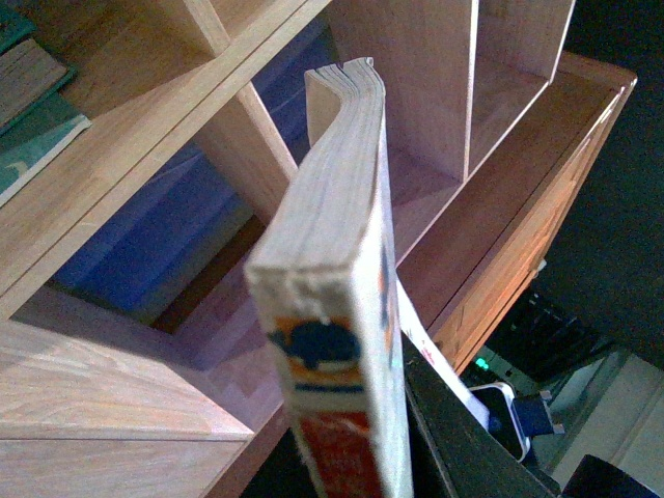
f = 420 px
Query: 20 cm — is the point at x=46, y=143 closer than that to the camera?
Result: Nope.
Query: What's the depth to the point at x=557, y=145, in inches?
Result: From where the picture was taken, the point at x=557, y=145 is about 39.6 in away.
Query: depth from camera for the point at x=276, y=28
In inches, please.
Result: Relative to the camera, the point at x=276, y=28 sits at a depth of 12.7 in.
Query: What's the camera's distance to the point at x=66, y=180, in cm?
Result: The estimated depth of the point at x=66, y=180 from the camera is 28.9 cm.
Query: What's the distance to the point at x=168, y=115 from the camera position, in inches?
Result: From the viewpoint of this photo, the point at x=168, y=115 is 11.7 in away.
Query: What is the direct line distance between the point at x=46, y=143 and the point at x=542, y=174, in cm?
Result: The direct distance between the point at x=46, y=143 and the point at x=542, y=174 works out to 98.9 cm.
